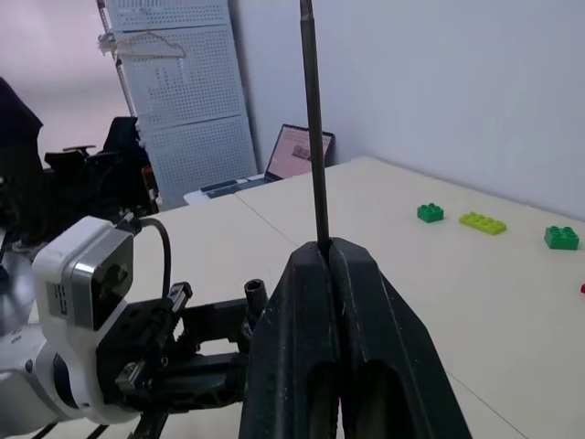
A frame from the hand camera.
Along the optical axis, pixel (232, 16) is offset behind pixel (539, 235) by nine hundred sixty millimetres.
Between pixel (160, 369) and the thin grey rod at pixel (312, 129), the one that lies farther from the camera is pixel (160, 369).
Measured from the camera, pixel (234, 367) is one hundred seventy-five millimetres away.
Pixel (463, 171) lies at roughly seven hundred twenty-nine millimetres from the camera.
